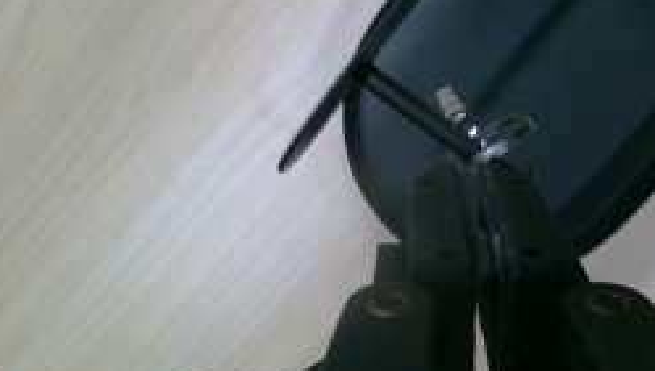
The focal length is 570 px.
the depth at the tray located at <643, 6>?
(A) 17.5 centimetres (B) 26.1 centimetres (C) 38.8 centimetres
(B)
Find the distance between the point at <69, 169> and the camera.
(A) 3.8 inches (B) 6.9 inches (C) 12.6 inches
(C)
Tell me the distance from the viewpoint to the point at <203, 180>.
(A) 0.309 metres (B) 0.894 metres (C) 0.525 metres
(A)
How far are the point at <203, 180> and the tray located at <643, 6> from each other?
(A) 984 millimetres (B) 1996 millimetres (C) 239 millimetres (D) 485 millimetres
(C)
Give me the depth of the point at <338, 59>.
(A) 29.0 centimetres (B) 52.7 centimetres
(A)
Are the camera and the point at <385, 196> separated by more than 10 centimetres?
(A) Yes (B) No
(A)
